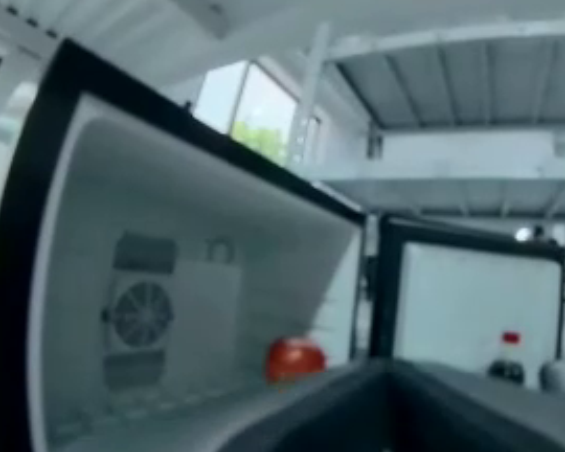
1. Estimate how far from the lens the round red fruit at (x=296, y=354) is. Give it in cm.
39.0
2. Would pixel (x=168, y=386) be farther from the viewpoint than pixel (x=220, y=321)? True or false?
false
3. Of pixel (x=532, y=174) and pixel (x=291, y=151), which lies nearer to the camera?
pixel (x=532, y=174)
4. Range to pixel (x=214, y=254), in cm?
50.2
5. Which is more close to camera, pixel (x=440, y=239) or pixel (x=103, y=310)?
pixel (x=103, y=310)
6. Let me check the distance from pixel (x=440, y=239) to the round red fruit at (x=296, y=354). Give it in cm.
26.2
